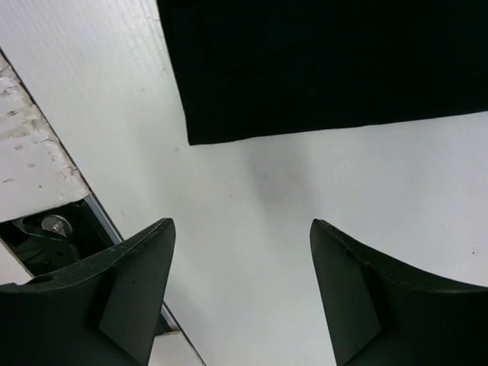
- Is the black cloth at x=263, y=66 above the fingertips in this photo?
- Yes.
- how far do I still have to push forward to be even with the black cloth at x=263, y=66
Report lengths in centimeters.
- About 12.4 centimeters.
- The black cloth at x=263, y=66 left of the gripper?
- No.
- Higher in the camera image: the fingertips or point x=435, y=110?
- Point x=435, y=110.
